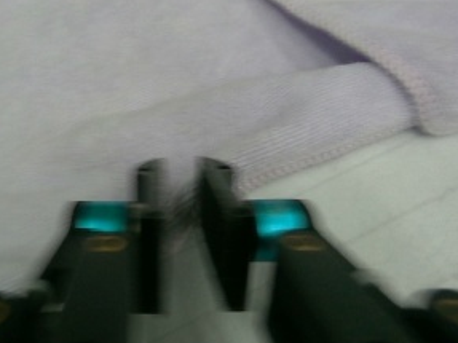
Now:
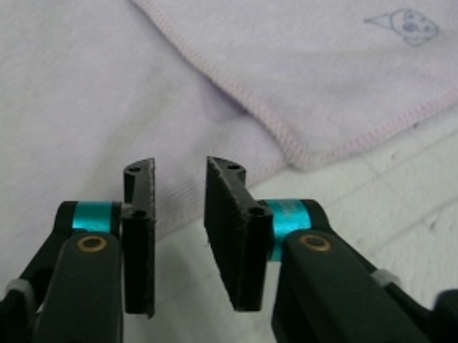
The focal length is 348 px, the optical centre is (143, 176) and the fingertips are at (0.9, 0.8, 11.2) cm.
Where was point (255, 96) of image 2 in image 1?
[389, 49]
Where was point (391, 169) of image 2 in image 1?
out of view
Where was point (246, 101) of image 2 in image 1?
[377, 54]
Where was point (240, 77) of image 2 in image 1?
[365, 28]
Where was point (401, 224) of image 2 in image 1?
out of view
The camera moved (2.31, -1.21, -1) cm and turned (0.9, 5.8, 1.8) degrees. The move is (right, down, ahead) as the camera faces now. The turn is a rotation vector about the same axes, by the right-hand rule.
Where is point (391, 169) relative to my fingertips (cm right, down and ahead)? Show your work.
Match in image 1: out of view, so can't triangulate
Depth ≈ 13.1 cm
Right of the camera ≈ 9.5 cm
Down from the camera ≈ -0.2 cm
Offset = (right, down, depth) - fingertips = (9.5, -0.2, 13.1) - (0.9, 0.8, 11.2) = (8.6, -1.0, 1.9) cm
Between the fingers? no
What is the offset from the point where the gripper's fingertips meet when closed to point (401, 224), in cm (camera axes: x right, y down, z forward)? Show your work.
Match in image 1: out of view, so can't triangulate
Depth ≈ 12.1 cm
Right of the camera = (x - centre x) * depth / focal length = (401 - 143) * 12.1 / 348 = 9.0 cm
Down from the camera = (y - centre y) * depth / focal length = (224 - 176) * 12.1 / 348 = 1.7 cm
Offset = (right, down, depth) - fingertips = (9.0, 1.7, 12.1) - (0.9, 0.8, 11.2) = (8.1, 0.9, 0.9) cm
Between the fingers? no
